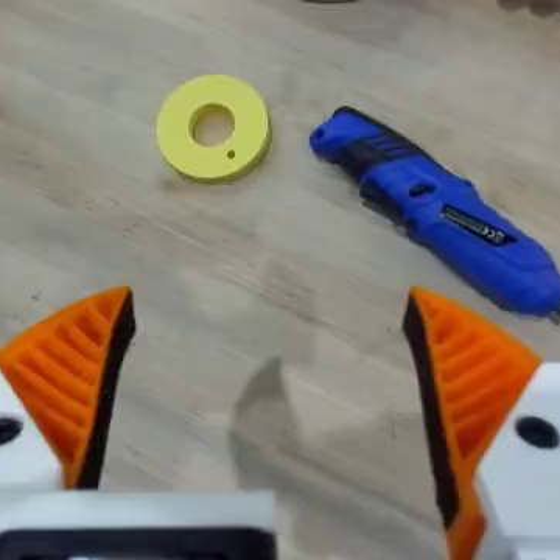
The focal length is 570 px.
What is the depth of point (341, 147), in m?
0.410
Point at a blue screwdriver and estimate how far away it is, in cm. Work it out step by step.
Pixel: (411, 189)
Opposite edges: (433, 251), (477, 194)
Size in the image = √((477 − 433)² + (251 − 194)²) = 72 px
Real size ≈ 4.9 cm
Depth = focal length × real size ÷ size in the image = 570 × 4.9 ÷ 72 = 38.8 cm
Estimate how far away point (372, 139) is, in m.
0.403
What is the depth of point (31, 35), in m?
0.500
